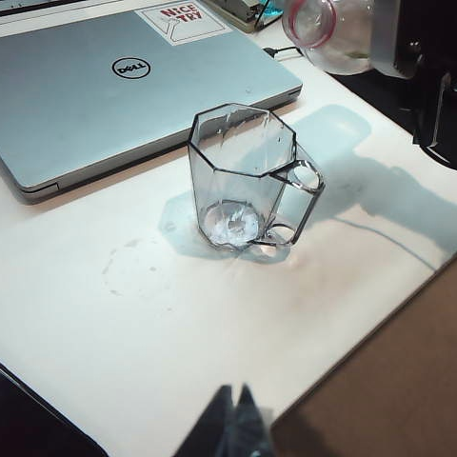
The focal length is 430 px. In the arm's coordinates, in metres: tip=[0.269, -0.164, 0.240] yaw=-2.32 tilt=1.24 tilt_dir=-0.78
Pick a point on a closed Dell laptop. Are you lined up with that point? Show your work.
Closed Dell laptop: pixel (107, 94)
Going straight down, the gripper lands: below the image
Gap right in the image ≈ -0.151 m
Gap up in the image ≈ 0.361 m
Image right, in the arm's axes = (cos(yaw), sin(yaw)) = (cos(-2.32), sin(-2.32)) = (-0.681, -0.732)
Image up, in the arm's axes = (-sin(yaw), cos(yaw)) = (0.732, -0.681)
Move = gap right × image right + gap up × image up = -0.151 × (-0.681, -0.732) + 0.361 × (0.732, -0.681) = (0.367, -0.135) m
Target = tip + move = (0.269, -0.164) + (0.367, -0.135) = (0.636, -0.299) m
Length of the move = √(0.367² + (-0.135)²) = 0.391 m
Lined up (within 0.02 m)? 0.391 ≥ 0.02, so no
